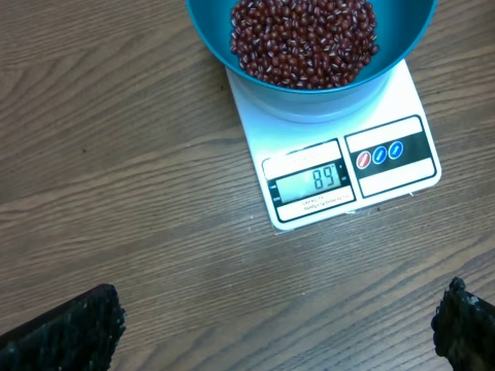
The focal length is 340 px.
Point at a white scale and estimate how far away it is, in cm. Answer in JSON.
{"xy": [338, 164], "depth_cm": 28.2}
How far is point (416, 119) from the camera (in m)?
0.284
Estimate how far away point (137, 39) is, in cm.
32.1
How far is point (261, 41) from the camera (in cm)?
26.3
